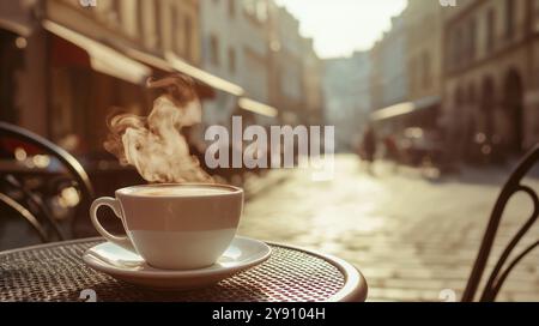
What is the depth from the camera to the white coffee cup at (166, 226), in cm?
100.9
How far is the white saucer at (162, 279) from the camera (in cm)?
102.6
